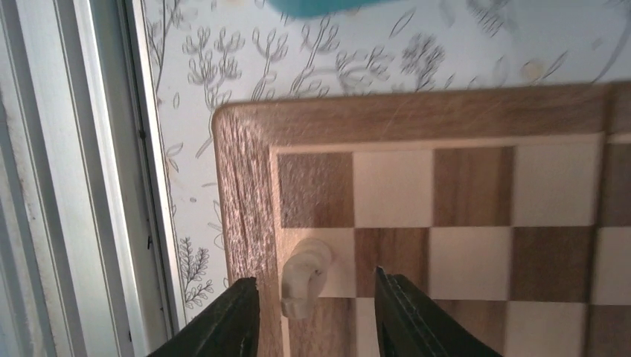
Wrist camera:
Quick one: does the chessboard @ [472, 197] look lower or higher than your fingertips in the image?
Higher.
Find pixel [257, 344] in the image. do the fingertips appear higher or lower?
Higher.
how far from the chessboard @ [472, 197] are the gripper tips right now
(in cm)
~6.8 cm.
